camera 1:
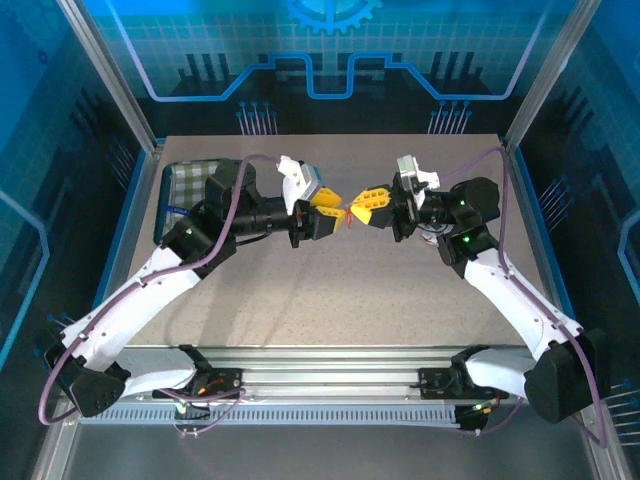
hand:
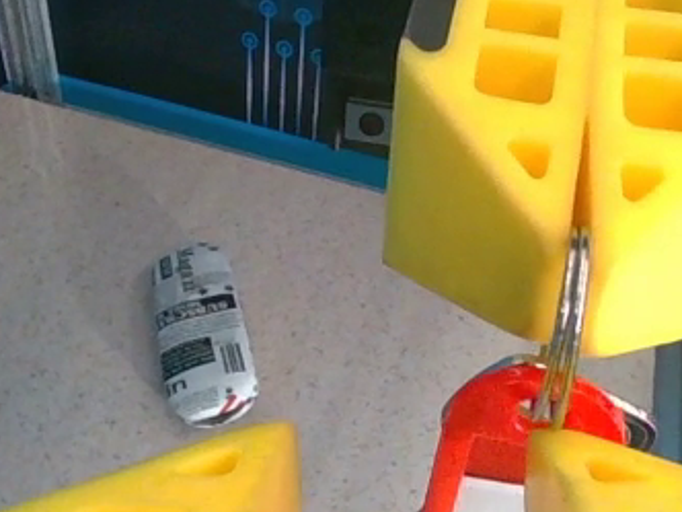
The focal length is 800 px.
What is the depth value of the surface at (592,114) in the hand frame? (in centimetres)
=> Around 9.3 centimetres
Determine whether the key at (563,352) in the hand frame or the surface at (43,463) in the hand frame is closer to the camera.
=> The key at (563,352) in the hand frame
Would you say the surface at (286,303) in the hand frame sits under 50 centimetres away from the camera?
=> No
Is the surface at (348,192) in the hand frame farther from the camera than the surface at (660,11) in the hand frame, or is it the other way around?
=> The surface at (348,192) in the hand frame
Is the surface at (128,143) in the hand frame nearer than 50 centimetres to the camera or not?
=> No
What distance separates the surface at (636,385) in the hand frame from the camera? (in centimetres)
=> Around 60.3 centimetres
